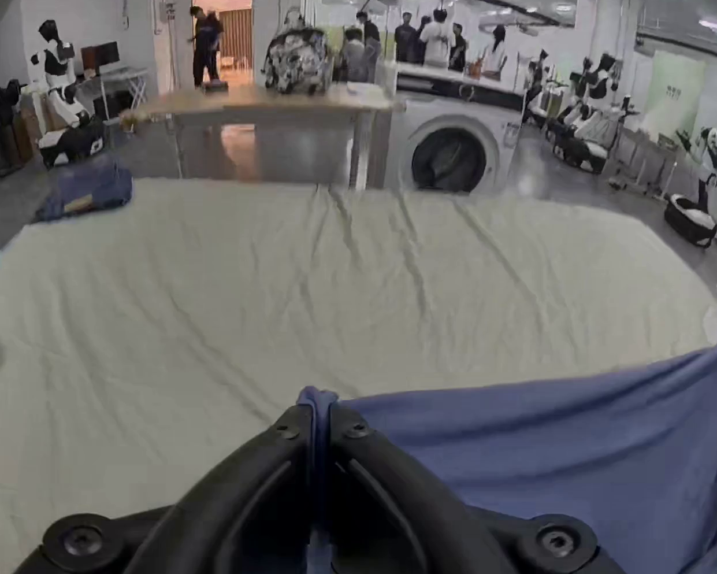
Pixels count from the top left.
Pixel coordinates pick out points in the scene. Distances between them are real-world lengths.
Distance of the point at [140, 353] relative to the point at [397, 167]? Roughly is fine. 1.2 m
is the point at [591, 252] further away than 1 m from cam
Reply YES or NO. NO
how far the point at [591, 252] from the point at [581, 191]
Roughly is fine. 3.0 m
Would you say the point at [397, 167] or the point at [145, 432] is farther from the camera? The point at [397, 167]
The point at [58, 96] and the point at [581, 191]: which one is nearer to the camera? The point at [58, 96]
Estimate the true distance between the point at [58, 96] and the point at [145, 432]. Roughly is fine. 3.7 m
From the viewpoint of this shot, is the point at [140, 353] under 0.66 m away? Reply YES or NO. YES
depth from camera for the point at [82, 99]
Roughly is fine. 3.1 m
